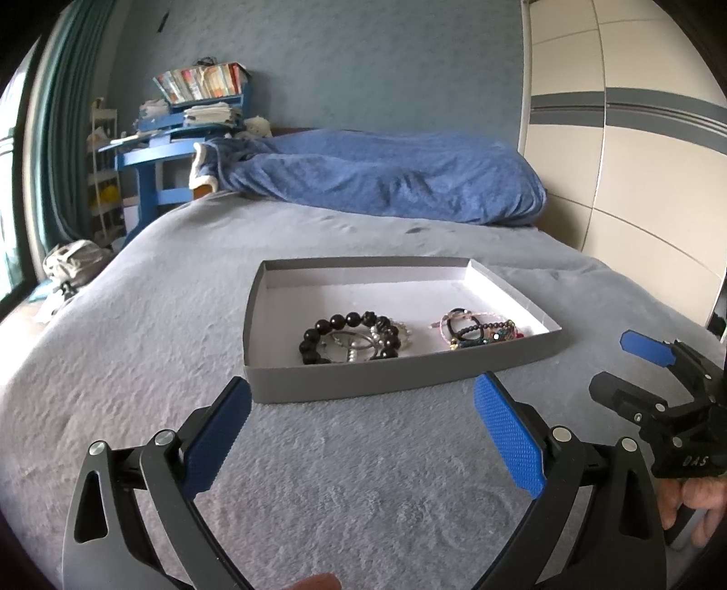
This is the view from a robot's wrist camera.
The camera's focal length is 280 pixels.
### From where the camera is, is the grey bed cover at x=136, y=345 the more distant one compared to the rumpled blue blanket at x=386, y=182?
nope

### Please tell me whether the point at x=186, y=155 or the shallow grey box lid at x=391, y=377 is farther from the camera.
Of the point at x=186, y=155 and the shallow grey box lid at x=391, y=377, the one farther from the camera is the point at x=186, y=155.

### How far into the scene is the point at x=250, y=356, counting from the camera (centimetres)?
The estimated depth of the point at x=250, y=356 from the camera is 18.1 centimetres.

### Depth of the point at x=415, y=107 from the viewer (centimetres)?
From the lens, the point at x=415, y=107 is about 149.8 centimetres away.

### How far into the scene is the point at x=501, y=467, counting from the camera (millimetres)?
The camera sees the point at x=501, y=467 at a depth of 141 millimetres.

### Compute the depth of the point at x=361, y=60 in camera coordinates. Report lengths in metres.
In camera coordinates, the point at x=361, y=60 has a depth of 1.302 metres.

